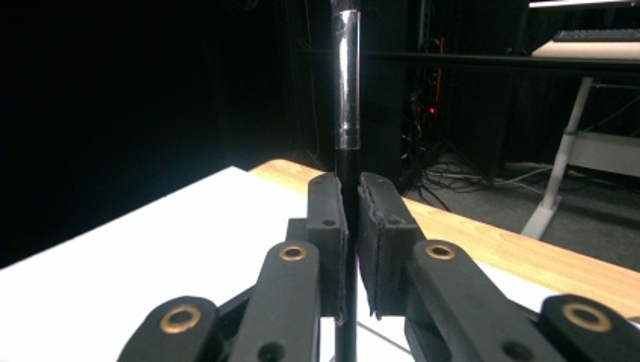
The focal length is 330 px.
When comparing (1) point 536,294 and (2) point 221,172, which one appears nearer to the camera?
(1) point 536,294

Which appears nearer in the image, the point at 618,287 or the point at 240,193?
the point at 618,287

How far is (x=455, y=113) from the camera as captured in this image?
72.62 inches

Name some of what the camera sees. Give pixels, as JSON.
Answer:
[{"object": "shiny silver band", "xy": [347, 80]}]

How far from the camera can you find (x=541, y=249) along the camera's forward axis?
363mm

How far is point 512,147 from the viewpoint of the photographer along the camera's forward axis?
1.76 metres

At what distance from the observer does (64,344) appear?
0.28 meters

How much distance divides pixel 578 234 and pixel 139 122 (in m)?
1.69

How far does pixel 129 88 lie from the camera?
0.82m

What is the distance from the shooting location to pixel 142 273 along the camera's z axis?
0.35m

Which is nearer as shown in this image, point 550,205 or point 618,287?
point 618,287

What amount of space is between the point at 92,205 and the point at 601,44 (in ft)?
4.65

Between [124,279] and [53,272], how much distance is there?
0.09 meters

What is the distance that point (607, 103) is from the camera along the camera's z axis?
1489 mm

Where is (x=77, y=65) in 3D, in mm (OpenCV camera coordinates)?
(-531, -253, 715)

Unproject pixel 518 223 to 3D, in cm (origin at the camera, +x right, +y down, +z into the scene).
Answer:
(89.2, 19.4, 146.3)

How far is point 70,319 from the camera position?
301mm

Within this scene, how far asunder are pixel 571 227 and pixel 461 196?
468 mm
